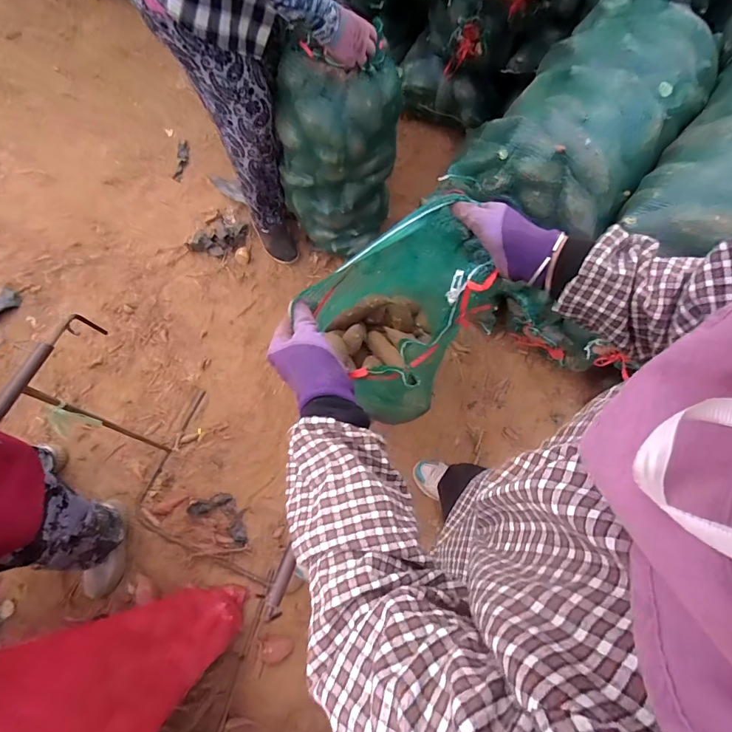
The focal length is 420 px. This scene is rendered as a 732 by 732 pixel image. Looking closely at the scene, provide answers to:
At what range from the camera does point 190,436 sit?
134.7 cm

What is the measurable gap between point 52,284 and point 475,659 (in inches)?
77.17

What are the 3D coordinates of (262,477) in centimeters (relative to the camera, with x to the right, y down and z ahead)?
(-31.8, 34.3, 129.8)

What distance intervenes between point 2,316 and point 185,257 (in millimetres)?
700

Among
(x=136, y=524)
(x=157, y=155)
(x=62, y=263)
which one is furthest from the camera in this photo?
(x=157, y=155)

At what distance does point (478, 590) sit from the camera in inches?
9.87

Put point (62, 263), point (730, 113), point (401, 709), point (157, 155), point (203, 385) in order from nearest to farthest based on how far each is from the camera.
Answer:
1. point (401, 709)
2. point (730, 113)
3. point (203, 385)
4. point (62, 263)
5. point (157, 155)

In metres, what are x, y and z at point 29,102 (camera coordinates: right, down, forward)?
(-1.501, -1.178, 1.878)

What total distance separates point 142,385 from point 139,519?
0.440 metres

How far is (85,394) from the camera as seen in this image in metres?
1.427

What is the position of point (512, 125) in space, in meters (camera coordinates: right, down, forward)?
(0.313, -0.514, 0.901)

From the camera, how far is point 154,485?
1.287m

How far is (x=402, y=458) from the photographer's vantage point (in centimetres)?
140.3

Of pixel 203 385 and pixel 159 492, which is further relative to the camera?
pixel 203 385

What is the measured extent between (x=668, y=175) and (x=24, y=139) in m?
2.363

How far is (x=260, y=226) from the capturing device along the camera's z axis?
1514mm

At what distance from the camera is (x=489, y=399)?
4.679ft

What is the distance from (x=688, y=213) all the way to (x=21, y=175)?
233.1 cm

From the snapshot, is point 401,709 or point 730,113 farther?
point 730,113

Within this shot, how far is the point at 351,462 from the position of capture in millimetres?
347

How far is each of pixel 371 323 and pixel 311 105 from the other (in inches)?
22.15

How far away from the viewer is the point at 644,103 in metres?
0.888

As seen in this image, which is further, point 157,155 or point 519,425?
point 157,155
